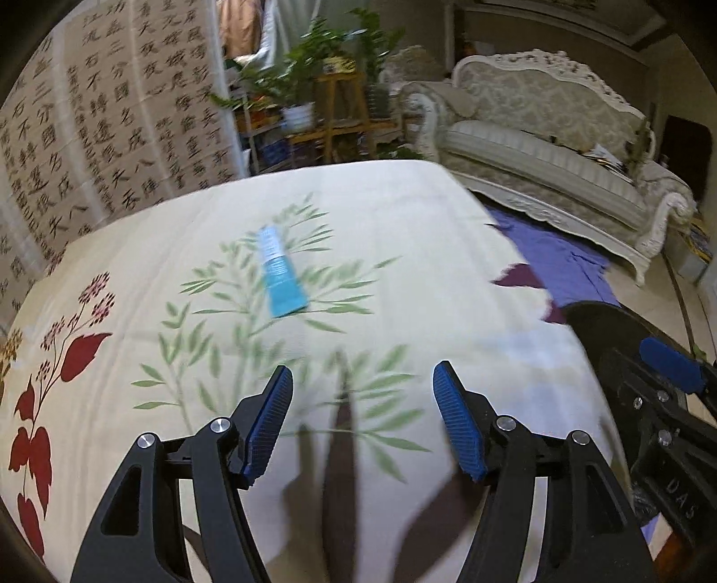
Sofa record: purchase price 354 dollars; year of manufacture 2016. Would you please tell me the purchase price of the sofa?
The sofa's purchase price was 354 dollars.

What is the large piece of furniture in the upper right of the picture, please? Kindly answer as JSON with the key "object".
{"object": "sofa"}

Which is further off, the blue-and-white tube at [279, 272] or the floral-clothed worktop at [404, 232]?
floral-clothed worktop

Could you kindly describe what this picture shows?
A black gripper with blue pads reaches over a table with a plant-patterned cover and a small tube on it, in a room with an ornate sofa, potted plants and a hanging cloth covered in Chinese characters.

The spot at [190, 283] closer than 90 millimeters to the lens?
No

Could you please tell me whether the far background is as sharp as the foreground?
No, it's somewhat softer.

